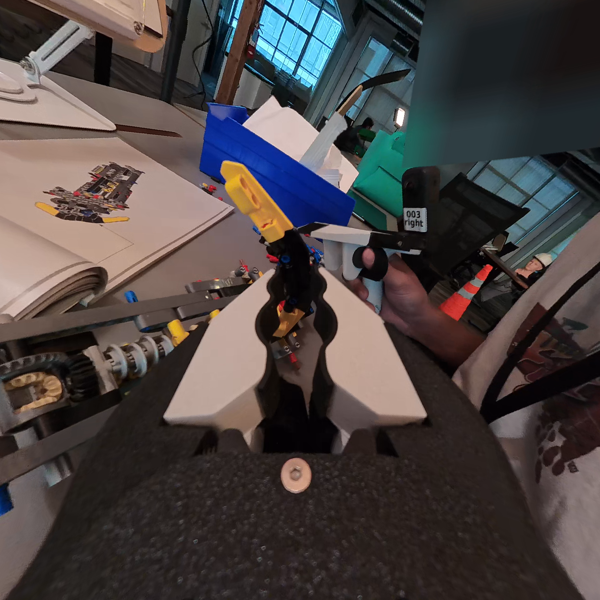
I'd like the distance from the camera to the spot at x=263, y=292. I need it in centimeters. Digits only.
11.2
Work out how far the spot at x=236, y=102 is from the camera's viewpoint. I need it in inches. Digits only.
173.7
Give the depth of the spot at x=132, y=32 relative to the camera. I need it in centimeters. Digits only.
31.0
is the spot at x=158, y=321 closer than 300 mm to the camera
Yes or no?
yes
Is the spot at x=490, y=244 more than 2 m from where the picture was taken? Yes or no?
yes
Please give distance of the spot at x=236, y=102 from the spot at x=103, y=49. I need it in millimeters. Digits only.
3323
